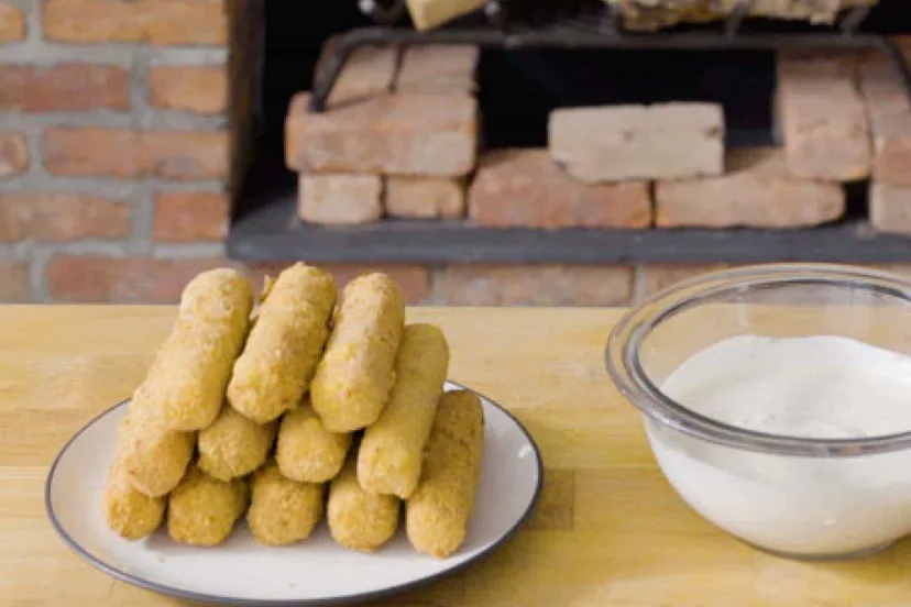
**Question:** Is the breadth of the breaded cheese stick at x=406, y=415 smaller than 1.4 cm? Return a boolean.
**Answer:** False

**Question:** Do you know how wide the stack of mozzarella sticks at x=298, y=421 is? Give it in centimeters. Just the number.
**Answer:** 18.5

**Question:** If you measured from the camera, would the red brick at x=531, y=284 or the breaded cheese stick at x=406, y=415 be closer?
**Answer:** breaded cheese stick

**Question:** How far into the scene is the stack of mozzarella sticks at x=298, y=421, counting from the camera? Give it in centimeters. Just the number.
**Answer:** 119.3

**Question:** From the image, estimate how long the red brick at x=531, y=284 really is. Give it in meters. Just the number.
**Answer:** 0.171

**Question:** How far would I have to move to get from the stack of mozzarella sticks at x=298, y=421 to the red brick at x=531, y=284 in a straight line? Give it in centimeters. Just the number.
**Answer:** 83.1

